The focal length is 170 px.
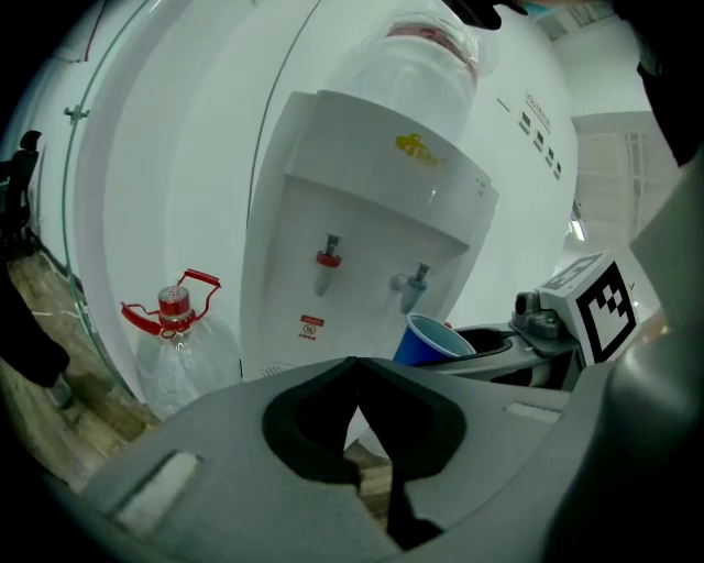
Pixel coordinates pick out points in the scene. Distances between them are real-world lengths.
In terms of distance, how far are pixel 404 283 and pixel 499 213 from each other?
0.569 meters

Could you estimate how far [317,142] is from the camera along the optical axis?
12.8 cm

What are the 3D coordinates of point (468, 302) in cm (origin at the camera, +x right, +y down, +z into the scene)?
(44.4, 9.0, 57.0)

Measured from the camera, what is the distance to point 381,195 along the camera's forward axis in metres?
0.156

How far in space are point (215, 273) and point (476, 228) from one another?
1.906ft

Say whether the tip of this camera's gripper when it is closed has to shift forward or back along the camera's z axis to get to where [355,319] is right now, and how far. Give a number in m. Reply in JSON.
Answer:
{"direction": "forward", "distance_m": 0.138}

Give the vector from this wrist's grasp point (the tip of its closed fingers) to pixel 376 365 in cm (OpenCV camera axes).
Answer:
(0.6, -0.2, -1.8)

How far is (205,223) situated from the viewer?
34.6 centimetres

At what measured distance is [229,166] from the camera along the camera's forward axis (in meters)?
0.307

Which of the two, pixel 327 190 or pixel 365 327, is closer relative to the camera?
pixel 327 190

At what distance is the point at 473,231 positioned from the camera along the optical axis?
18.7cm

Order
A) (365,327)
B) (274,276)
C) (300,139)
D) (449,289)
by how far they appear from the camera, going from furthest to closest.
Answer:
(365,327) → (449,289) → (274,276) → (300,139)

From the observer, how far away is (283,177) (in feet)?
0.455

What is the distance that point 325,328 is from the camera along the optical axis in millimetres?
245

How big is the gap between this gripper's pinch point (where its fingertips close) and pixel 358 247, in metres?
0.136

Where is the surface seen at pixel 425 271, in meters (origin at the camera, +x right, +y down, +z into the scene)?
(0.081, -0.010, 0.180)

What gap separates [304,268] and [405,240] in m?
0.137

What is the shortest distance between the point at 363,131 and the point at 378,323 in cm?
25.2

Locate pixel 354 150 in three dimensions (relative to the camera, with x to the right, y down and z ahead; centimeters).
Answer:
(0.1, -12.5, 13.5)

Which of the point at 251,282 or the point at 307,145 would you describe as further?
the point at 251,282

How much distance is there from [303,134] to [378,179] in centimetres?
8.6

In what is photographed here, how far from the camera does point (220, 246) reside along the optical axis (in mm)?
370

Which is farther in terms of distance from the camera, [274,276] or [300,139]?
[274,276]

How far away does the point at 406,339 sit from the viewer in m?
0.132

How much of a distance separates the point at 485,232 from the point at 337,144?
21.7 centimetres

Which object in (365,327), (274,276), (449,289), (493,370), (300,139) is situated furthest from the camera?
(365,327)

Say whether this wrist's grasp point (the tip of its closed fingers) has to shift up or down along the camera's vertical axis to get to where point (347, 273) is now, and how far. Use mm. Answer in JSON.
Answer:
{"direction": "up", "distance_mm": 62}
